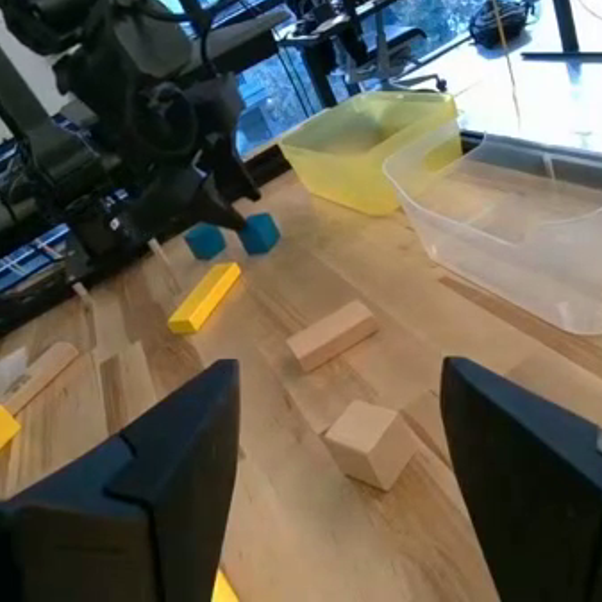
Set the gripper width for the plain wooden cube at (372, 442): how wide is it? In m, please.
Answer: The width of the plain wooden cube at (372, 442) is 0.042 metres.
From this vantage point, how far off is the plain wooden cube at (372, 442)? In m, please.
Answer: The camera sees the plain wooden cube at (372, 442) at a depth of 0.286 metres.
